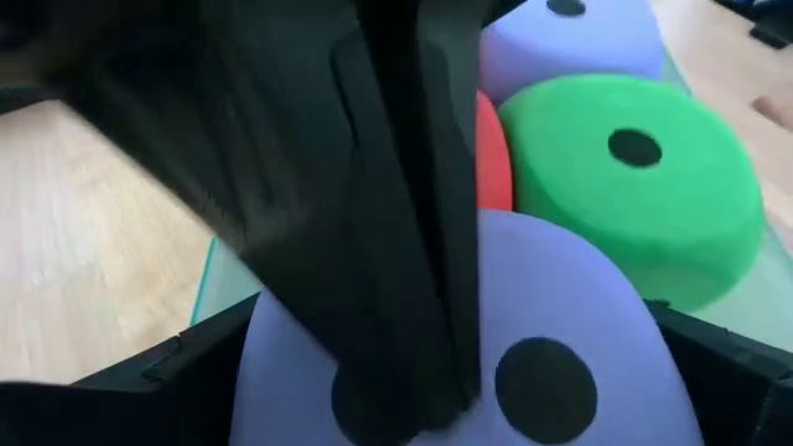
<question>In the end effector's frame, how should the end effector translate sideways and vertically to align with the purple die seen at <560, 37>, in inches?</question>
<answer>1.9 inches right, 2.8 inches up</answer>
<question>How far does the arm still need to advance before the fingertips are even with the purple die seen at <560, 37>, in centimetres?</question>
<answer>approximately 6.3 centimetres</answer>
